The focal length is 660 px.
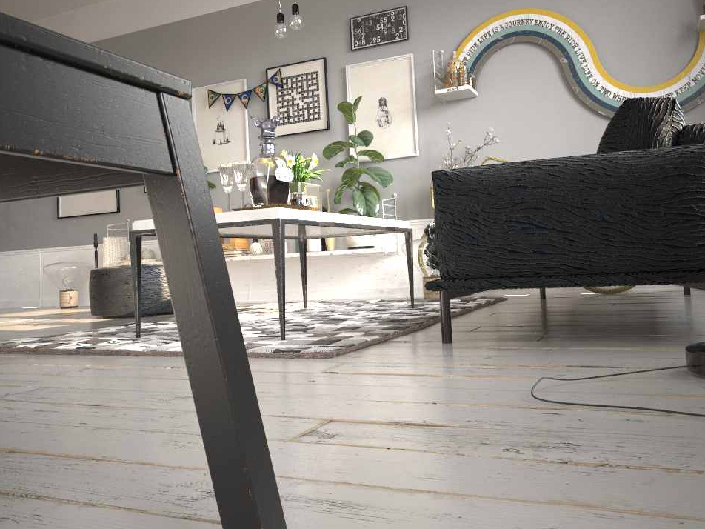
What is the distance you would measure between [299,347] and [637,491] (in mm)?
1475

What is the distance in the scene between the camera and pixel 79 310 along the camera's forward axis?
574 centimetres

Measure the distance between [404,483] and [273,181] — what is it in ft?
6.10

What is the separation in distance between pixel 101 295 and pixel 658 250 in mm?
3575

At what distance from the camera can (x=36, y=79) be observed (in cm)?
44

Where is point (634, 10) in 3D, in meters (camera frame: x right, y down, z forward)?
(1.93, -1.74, 4.36)

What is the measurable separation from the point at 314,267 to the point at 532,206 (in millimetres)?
3554

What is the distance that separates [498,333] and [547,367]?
762 mm

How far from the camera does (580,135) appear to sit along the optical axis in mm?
4536

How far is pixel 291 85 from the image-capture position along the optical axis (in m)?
5.48

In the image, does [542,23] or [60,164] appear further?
[542,23]

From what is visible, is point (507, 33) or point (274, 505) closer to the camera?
point (274, 505)

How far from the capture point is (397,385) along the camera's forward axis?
1537mm

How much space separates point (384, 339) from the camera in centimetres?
237

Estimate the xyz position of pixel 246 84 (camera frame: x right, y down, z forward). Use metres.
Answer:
(-0.93, -1.59, 5.69)

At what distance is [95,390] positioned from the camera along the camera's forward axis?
1.66 m

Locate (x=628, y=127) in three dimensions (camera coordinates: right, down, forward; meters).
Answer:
(0.93, -0.46, 2.18)

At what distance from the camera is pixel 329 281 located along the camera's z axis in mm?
5390

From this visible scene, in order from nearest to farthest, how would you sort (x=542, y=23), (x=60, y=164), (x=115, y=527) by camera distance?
(x=60, y=164) < (x=115, y=527) < (x=542, y=23)

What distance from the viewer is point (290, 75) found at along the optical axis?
5.48 meters

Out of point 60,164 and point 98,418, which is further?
point 98,418

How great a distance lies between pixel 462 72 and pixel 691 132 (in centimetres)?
282

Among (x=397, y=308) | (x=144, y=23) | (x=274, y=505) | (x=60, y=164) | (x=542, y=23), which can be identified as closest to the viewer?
(x=274, y=505)
